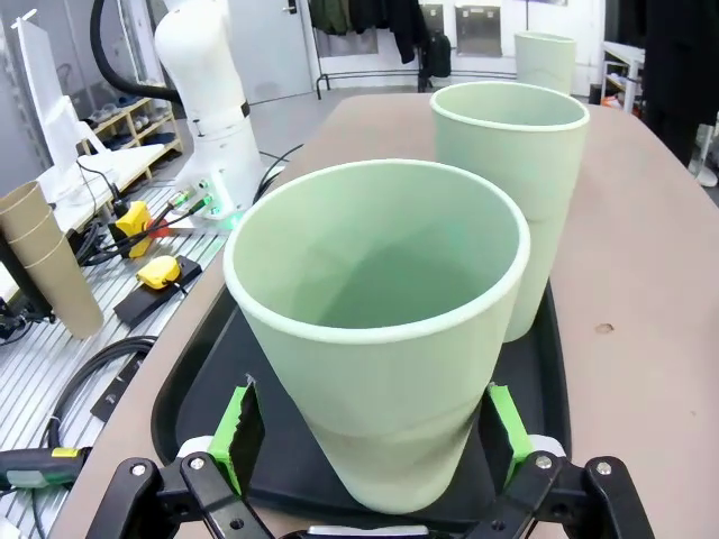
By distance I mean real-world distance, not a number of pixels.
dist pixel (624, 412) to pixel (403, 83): 406.9 cm
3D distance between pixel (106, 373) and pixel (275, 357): 51.4 cm
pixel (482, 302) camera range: 8.7 cm
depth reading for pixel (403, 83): 371.4 cm
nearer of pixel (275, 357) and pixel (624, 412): Pixel (275, 357)
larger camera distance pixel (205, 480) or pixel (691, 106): Pixel (691, 106)
